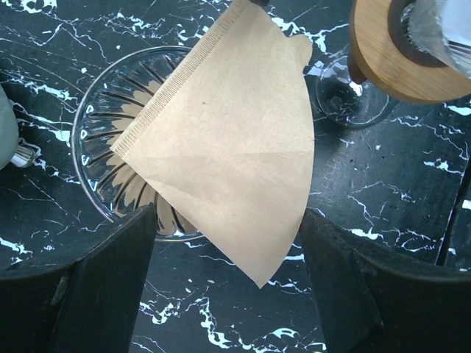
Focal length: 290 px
Query: find the forward offset of the brown paper coffee filter located at (221, 141) from the fingertips along the tool axis
Give it in centimetres. Round it. Just the number.
Result: 3
Query: find the forward offset of the round wooden collar located at (398, 73) from the fingertips along the tool axis
Give it in centimetres. Round it. Just the number.
Result: 8
Query: am I lined up on the brown paper coffee filter located at (221, 141) to within 4 cm
Result: Yep
Query: How far do the fingertips need to slide left or right to match up with the round wooden collar located at (398, 73)? Give it in centimetres. Round it. Just the number. Use signs: + is right.
Result: 10
